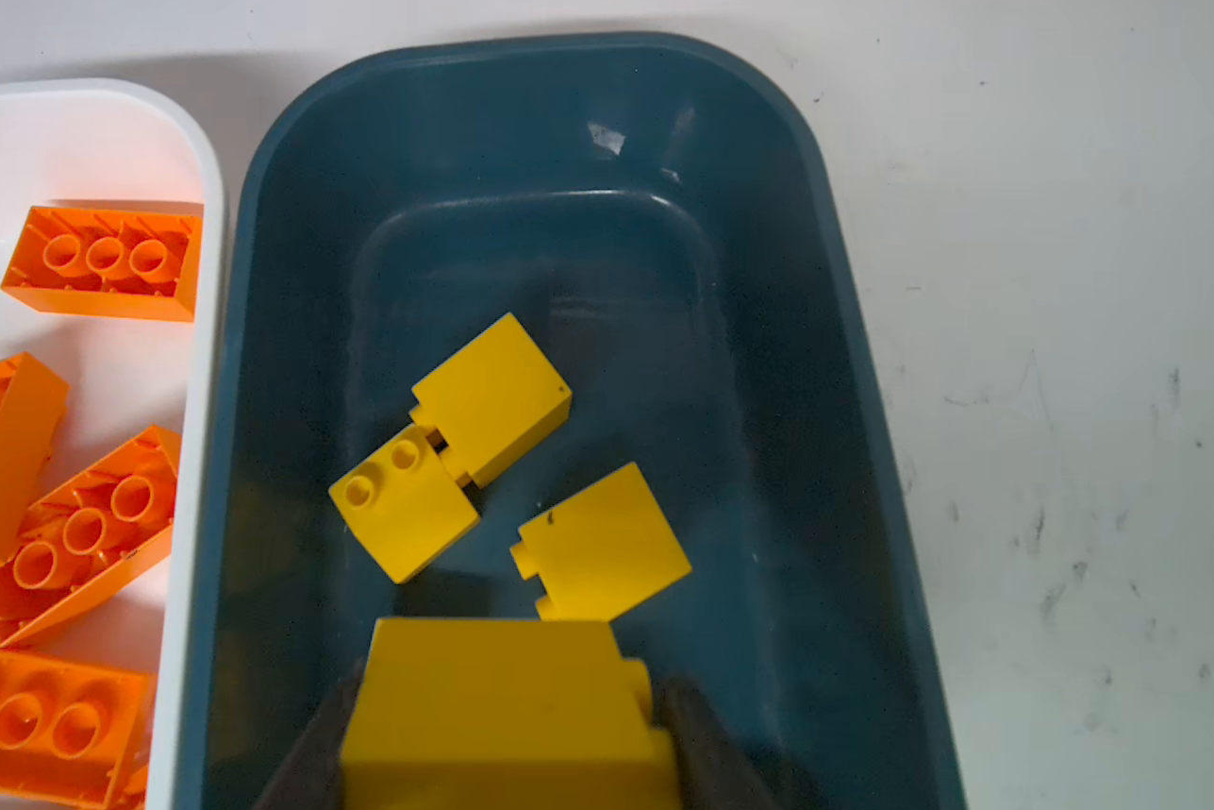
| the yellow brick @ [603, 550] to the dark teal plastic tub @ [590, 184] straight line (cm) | 12.5 |
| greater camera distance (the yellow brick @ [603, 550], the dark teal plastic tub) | dark teal plastic tub |
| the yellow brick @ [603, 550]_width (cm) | 3.8 |
